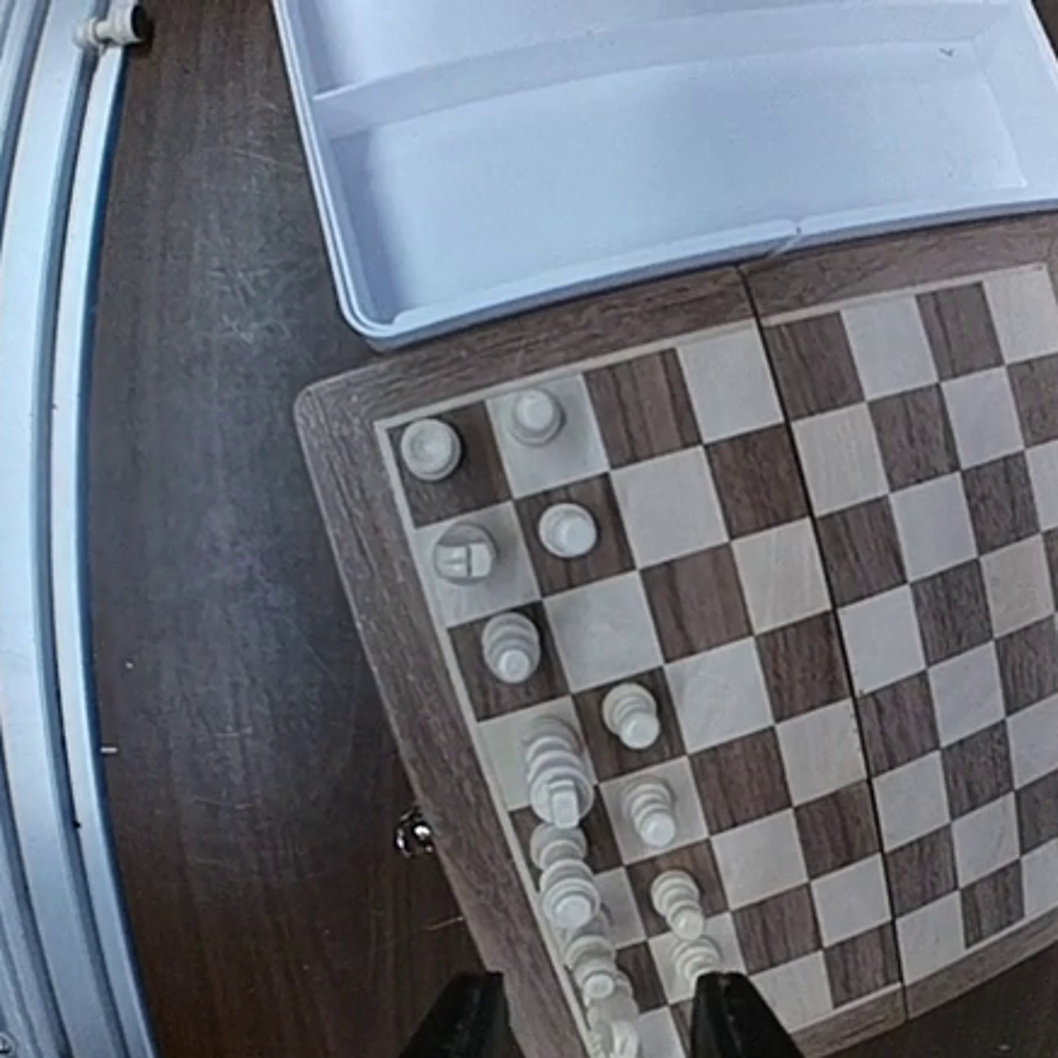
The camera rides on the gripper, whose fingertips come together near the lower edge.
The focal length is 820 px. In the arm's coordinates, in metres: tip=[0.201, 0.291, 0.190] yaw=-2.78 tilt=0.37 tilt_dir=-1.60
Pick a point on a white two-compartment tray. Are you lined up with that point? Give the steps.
White two-compartment tray: at (516, 156)
Going straight down, the gripper lands at: (521, 722)
Error right in the image ≈ 0.003 m
Error up in the image ≈ 0.182 m
Image right, in the arm's axes = (cos(yaw), sin(yaw)) = (cos(-2.78), sin(-2.78)) = (-0.935, -0.354)
Image up, in the arm's axes = (-sin(yaw), cos(yaw)) = (0.354, -0.935)
Move = error right × image right + error up × image up = 0.003 × (-0.935, -0.354) + 0.182 × (0.354, -0.935) = (0.062, -0.171) m
Target = tip + move = (0.201, 0.291) + (0.062, -0.171) = (0.263, 0.120) m
Distance to move = √(0.062² + (-0.171)²) = 0.182 m
Lined up (within 0.02 m)? 0.182 ≥ 0.02, so no
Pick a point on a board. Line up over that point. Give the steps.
Board: at (851, 466)
Going straight down, the gripper lands at: (521, 722)
Error right in the image ≈ 0.106 m
Error up in the image ≈ 0.076 m
Image right, in the arm's axes = (cos(yaw), sin(yaw)) = (cos(-2.78), sin(-2.78)) = (-0.935, -0.354)
Image up, in the arm's axes = (-sin(yaw), cos(yaw)) = (0.354, -0.935)
Move = error right × image right + error up × image up = 0.106 × (-0.935, -0.354) + 0.076 × (0.354, -0.935) = (-0.072, -0.109) m
Target = tip + move = (0.201, 0.291) + (-0.072, -0.109) = (0.129, 0.182) m
Distance to move = √((-0.072)² + (-0.109)²) = 0.131 m
Already lined up (within 0.02 m)? 0.131 ≥ 0.02, so no
